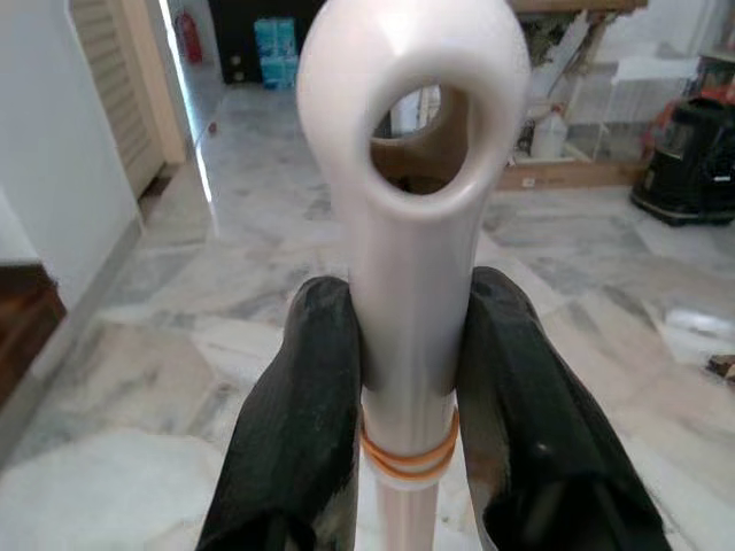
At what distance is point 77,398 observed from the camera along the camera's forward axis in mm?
1029

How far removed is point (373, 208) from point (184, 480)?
0.97 m

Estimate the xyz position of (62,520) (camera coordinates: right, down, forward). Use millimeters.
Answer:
(-548, 438, 826)

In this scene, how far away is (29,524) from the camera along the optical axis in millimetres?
823

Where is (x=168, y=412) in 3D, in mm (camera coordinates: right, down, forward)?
(-439, 300, 1001)

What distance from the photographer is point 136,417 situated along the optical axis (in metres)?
0.99

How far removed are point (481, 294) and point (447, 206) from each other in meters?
0.03

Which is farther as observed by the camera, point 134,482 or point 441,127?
point 134,482

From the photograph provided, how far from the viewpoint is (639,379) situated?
41.93 inches

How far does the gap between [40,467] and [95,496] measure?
0.464 feet

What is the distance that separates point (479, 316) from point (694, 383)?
1218mm

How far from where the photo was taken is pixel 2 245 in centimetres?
103.1

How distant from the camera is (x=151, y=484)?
874mm

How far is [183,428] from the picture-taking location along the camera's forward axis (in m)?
0.97

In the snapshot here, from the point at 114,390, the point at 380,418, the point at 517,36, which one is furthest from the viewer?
the point at 114,390

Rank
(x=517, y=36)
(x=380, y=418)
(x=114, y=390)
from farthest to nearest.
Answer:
(x=114, y=390) > (x=380, y=418) > (x=517, y=36)

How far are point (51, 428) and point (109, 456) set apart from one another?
16.2 centimetres

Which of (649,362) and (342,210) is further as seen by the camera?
(649,362)

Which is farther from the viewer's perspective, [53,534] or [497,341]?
[53,534]

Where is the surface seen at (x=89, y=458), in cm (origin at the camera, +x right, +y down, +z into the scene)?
(-55.5, 36.4, 91.2)

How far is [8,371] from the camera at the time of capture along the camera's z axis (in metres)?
0.93

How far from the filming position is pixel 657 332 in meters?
1.20

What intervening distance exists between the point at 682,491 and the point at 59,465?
116.9 cm
